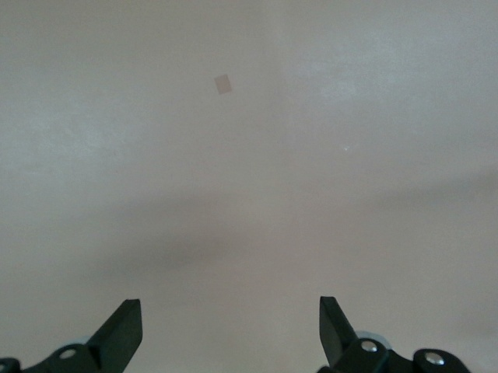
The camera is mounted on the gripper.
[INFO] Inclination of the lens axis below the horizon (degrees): 79 deg
